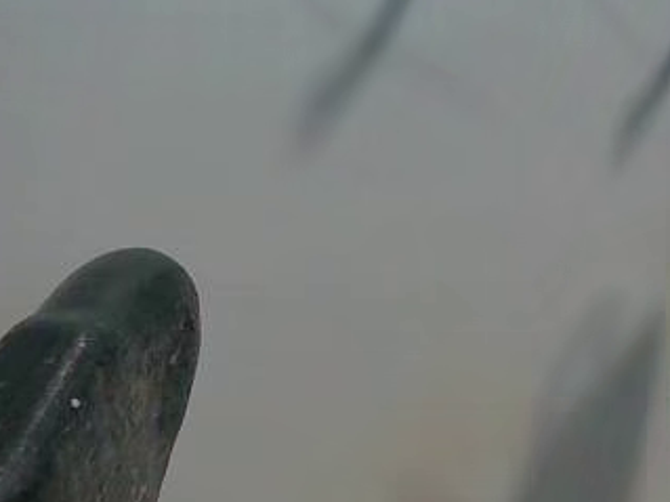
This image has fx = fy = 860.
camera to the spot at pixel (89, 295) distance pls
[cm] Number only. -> 8.6
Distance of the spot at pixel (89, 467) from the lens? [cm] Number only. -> 7.2
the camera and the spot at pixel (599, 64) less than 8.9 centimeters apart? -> no
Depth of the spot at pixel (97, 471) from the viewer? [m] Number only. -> 0.073
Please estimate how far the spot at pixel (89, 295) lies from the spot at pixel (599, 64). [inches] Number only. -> 3.9
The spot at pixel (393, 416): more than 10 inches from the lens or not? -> no
